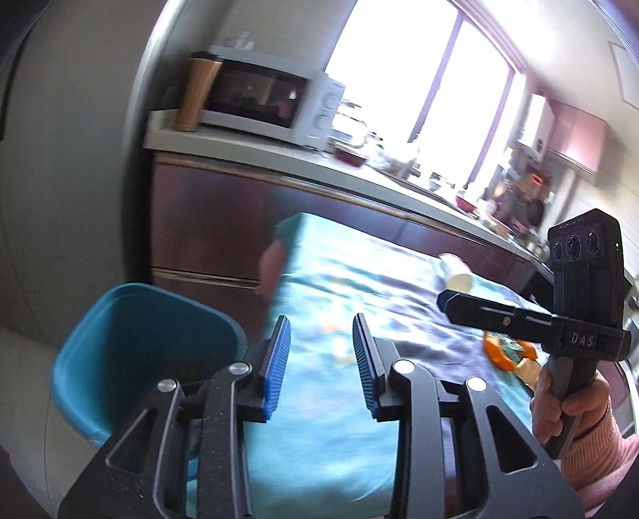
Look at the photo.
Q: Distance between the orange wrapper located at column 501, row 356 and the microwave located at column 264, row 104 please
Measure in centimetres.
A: 80.2 centimeters
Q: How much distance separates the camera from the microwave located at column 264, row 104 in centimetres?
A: 59.6 centimeters
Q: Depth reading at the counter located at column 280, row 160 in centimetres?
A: 52.6 centimeters
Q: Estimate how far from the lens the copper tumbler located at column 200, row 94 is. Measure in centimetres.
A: 42.5 centimeters
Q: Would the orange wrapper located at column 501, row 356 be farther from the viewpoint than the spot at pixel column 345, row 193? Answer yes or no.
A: no
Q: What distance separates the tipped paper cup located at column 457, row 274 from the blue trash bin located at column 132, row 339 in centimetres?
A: 53.0 centimeters
